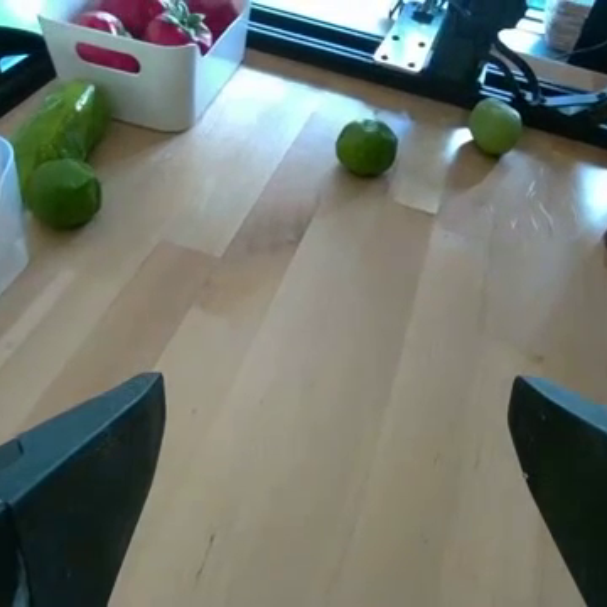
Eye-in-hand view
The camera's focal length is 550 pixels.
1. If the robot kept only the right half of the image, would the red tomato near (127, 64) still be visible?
No
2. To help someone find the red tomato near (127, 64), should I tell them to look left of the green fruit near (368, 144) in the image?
Yes
